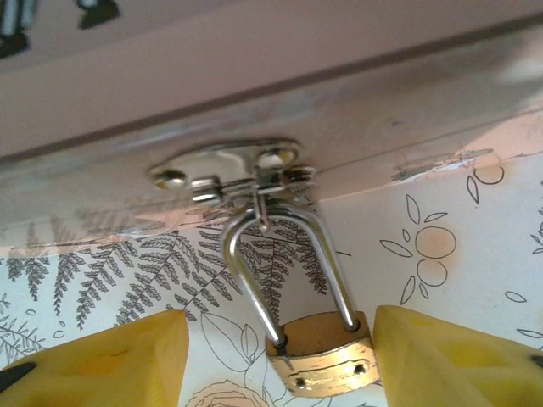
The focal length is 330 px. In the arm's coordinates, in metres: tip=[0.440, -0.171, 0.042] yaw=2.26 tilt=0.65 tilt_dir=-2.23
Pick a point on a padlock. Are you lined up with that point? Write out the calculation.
Padlock: at (326, 360)
Going straight down, the gripper lands at: (280, 324)
Offset right in the picture ≈ 0.012 m
Offset up in the picture ≈ -0.010 m
Picture right, in the arm's axes = (cos(yaw), sin(yaw)) = (cos(2.26), sin(2.26)) = (-0.636, 0.772)
Picture up, in the arm's axes = (-sin(yaw), cos(yaw)) = (-0.772, -0.636)
Move = offset right × picture right + offset up × picture up = 0.012 × (-0.636, 0.772) + (-0.010) × (-0.772, -0.636) = (0.000, 0.016) m
New position = tip + move = (0.440, -0.171) + (0.000, 0.016) = (0.440, -0.155) m
Distance to move = √(0.000² + 0.016²) = 0.016 m
Lined up (within 0.02 m)? 0.016 < 0.02, so yes
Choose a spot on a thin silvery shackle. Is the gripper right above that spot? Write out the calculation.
Thin silvery shackle: at (288, 254)
Going straight down, the gripper lands at: (280, 324)
Offset right in the picture ≈ 0.000 m
Offset up in the picture ≈ 0.020 m
Picture right, in the arm's axes = (cos(yaw), sin(yaw)) = (cos(2.26), sin(2.26)) = (-0.636, 0.772)
Picture up, in the arm's axes = (-sin(yaw), cos(yaw)) = (-0.772, -0.636)
Move = offset right × picture right + offset up × picture up = 0.000 × (-0.636, 0.772) + 0.020 × (-0.772, -0.636) = (-0.015, -0.013) m
New position = tip + move = (0.440, -0.171) + (-0.015, -0.013) = (0.425, -0.184) m
Distance to move = √((-0.015)² + (-0.013)²) = 0.01985 m
Lined up (within 0.02 m)? 0.01985 < 0.02, so yes
